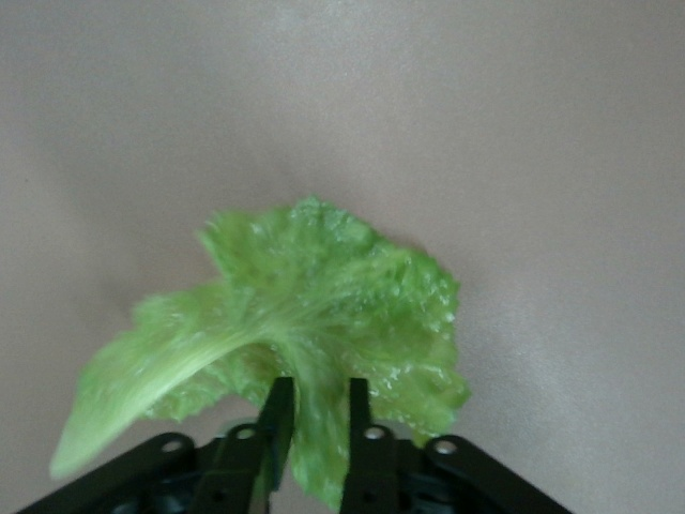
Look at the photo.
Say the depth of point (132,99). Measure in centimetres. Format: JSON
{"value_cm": 18.6}
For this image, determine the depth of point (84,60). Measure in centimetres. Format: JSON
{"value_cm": 18.4}
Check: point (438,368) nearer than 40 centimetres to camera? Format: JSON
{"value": true}
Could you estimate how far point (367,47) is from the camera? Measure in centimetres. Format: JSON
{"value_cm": 17.7}
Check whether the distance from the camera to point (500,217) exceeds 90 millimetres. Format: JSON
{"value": true}
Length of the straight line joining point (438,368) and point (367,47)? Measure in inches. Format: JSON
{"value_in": 5.5}
